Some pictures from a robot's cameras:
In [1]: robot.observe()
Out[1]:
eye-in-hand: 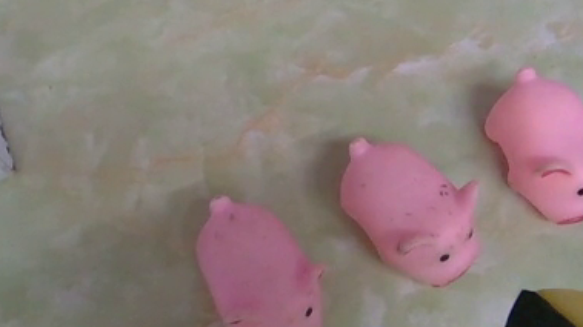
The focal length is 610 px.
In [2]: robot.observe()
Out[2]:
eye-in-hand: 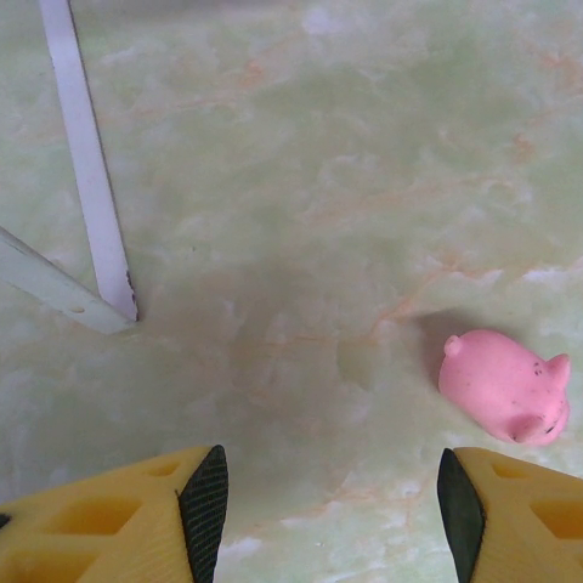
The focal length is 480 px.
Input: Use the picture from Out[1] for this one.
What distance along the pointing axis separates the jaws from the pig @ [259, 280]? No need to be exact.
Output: 0.05 meters
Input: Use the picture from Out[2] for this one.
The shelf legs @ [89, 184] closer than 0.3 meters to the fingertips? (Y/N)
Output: Y
